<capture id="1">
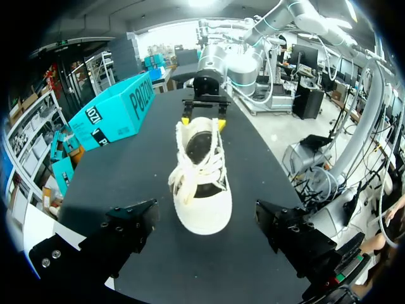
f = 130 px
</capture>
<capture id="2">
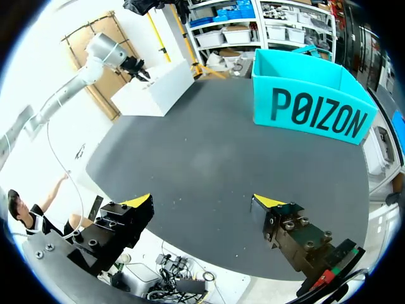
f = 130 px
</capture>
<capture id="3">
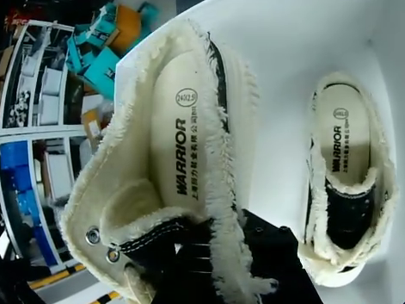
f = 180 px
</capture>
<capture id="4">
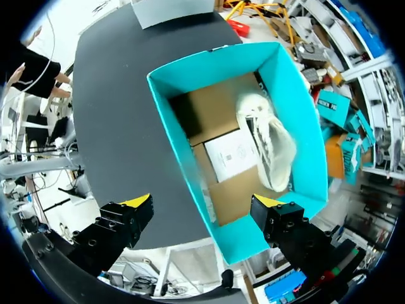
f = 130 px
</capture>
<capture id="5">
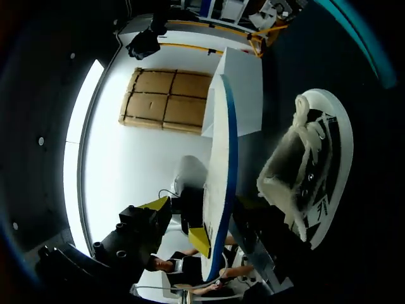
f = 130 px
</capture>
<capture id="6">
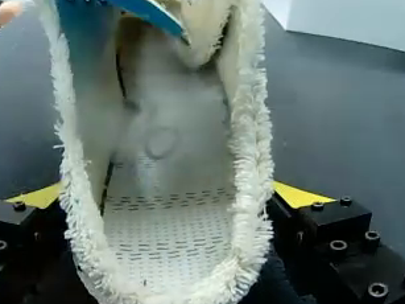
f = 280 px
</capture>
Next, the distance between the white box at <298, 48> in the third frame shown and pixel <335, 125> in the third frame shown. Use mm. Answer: 114 mm.
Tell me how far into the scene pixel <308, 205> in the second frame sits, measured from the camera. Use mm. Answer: 201 mm.
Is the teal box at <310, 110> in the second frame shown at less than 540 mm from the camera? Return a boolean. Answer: True
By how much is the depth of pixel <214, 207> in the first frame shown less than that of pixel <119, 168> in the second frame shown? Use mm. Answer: 252 mm.
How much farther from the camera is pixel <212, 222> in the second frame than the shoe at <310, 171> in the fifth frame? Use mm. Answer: 146 mm.
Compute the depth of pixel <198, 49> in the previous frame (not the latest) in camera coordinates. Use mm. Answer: 1132 mm.
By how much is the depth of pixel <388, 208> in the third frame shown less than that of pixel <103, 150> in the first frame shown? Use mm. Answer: 300 mm.
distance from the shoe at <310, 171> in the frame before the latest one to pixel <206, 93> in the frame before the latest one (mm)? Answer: 1554 mm.
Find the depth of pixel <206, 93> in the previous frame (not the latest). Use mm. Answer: 1496 mm.
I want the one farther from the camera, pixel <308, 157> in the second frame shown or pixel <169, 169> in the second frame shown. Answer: Pixel <169, 169> in the second frame shown.
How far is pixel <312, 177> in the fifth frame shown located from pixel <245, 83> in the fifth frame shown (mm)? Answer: 355 mm.
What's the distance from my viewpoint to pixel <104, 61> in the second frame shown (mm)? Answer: 333 mm.
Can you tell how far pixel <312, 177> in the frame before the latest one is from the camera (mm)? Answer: 104 mm.
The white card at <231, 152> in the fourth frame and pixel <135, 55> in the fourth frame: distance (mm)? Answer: 442 mm.
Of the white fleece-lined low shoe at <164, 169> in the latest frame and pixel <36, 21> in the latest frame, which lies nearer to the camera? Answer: The white fleece-lined low shoe at <164, 169> in the latest frame.
